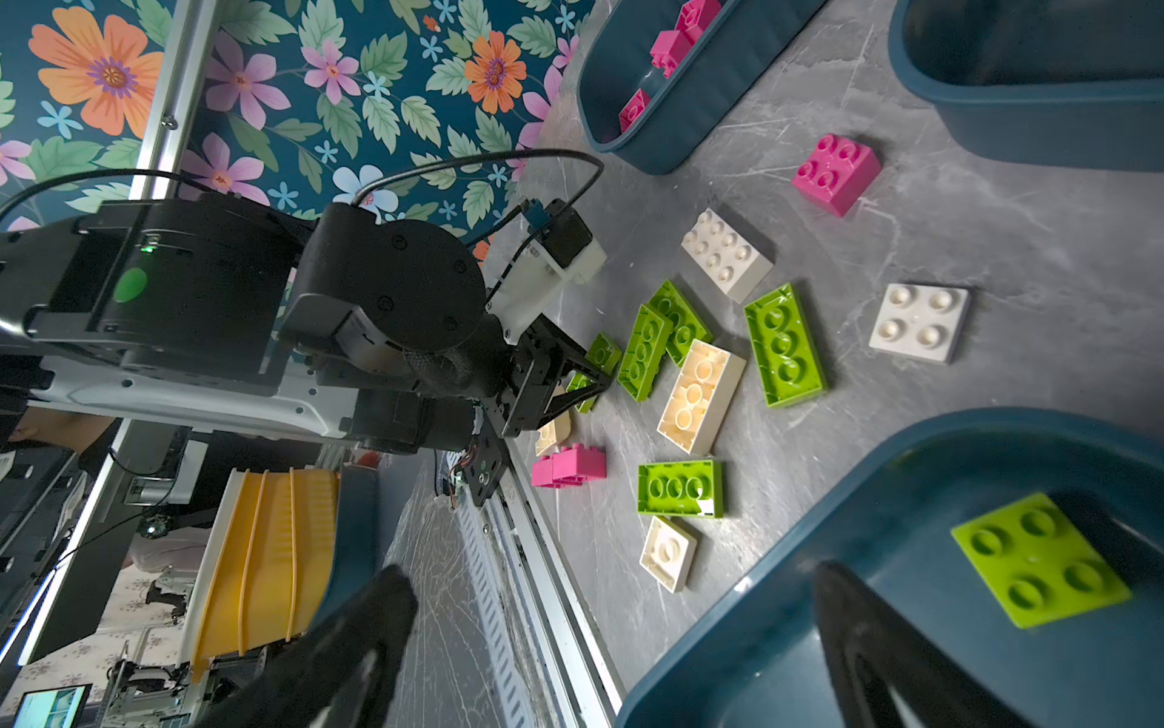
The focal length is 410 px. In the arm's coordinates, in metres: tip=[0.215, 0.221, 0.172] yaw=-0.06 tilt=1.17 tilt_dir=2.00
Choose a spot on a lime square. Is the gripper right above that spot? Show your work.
Lime square: at (1040, 560)
Where the gripper would land: (853, 579)
Gap right in the image ≈ 0.068 m
Gap up in the image ≈ 0.005 m
Image right, in the arm's axes = (cos(yaw), sin(yaw)) = (cos(-0.06), sin(-0.06)) = (0.998, -0.060)
Image up, in the arm's axes = (-sin(yaw), cos(yaw)) = (0.060, 0.998)
Move = gap right · image right + gap up · image up = 0.068 · (0.998, -0.060) + 0.005 · (0.060, 0.998) = (0.068, 0.001) m
New position = tip + move = (0.215, 0.221) + (0.068, 0.001) = (0.283, 0.222) m
Distance to move = √(0.068² + 0.001²) = 0.068 m
Lined up (within 0.02 m)? 0.068 ≥ 0.02, so no
